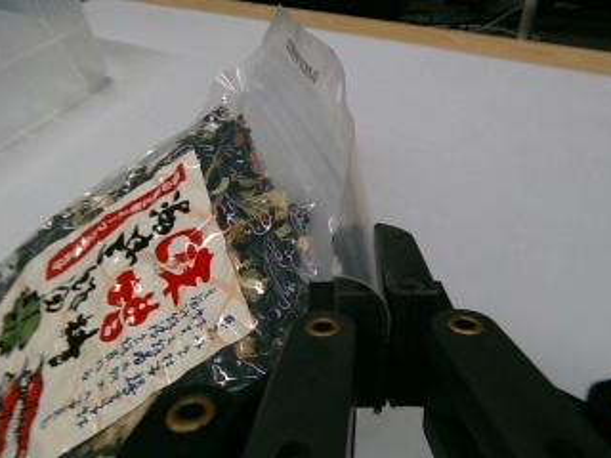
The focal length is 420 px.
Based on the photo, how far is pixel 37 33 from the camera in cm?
34.1

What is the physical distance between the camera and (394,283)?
8.0cm

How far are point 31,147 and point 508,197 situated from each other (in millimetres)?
344

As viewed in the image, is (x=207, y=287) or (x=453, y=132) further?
(x=453, y=132)

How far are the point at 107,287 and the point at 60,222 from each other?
6.4 cm

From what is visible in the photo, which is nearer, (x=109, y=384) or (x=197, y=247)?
(x=109, y=384)

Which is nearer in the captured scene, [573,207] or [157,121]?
[573,207]

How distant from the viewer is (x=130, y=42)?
17.38 inches

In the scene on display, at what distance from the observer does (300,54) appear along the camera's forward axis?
0.187 metres

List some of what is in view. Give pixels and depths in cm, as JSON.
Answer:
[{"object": "seaweed packet", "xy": [136, 287], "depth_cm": 14.7}, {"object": "desk", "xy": [583, 172], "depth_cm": 22.0}]

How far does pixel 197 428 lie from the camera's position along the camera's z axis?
53 millimetres

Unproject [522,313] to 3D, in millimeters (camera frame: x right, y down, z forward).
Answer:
(95, 37, 175)

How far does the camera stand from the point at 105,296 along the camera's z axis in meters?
0.153

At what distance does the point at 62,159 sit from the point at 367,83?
0.235 meters

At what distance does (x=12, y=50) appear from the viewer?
1.063 feet

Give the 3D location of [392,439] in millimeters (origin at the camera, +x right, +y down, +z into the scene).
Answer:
(33, 79, 153)

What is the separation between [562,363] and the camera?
15.9 centimetres

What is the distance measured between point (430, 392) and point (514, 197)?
178 mm
